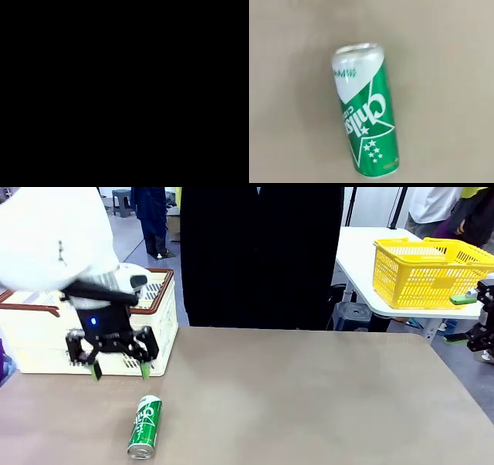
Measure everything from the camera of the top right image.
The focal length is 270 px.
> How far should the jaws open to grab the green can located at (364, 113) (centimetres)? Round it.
Looks like 5 cm.
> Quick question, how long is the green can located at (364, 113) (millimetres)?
Roughly 134 mm at its longest.
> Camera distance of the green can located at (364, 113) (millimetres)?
It's about 242 mm away.
